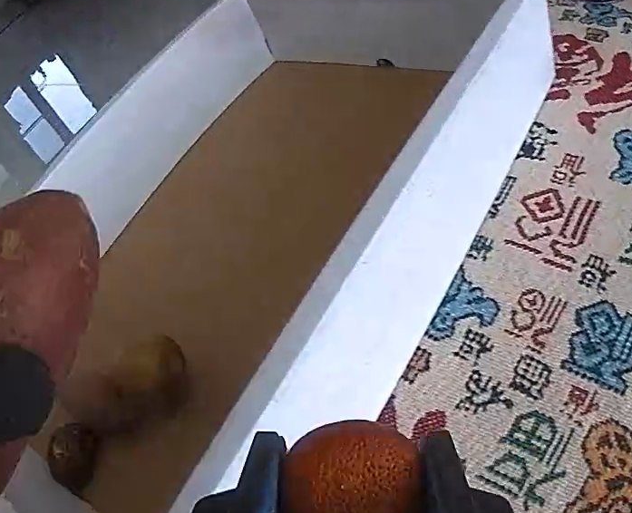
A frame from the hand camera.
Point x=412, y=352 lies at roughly 12.5 inches from the camera.
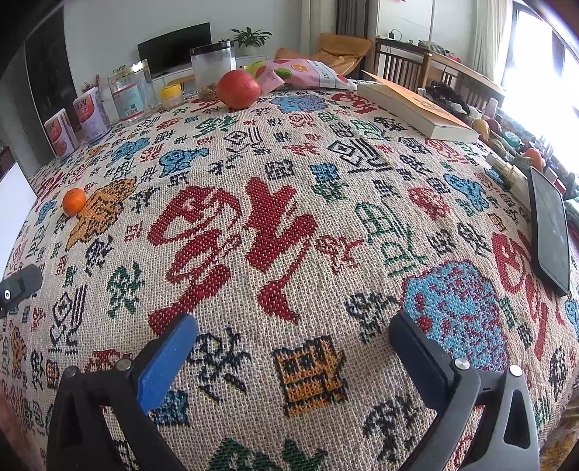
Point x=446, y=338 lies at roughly 3.7 inches from the camera.
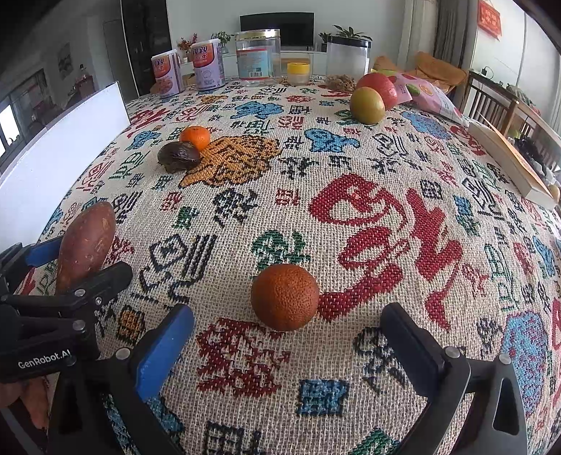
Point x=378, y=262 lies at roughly 4.9 inches from the camera.
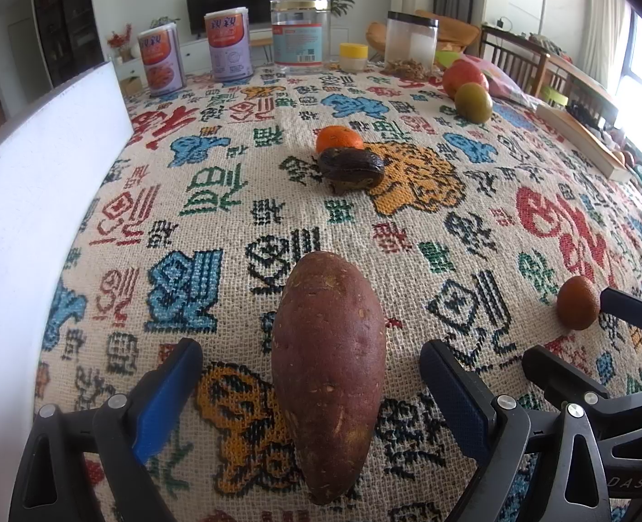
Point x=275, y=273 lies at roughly 5.4 inches from the camera.
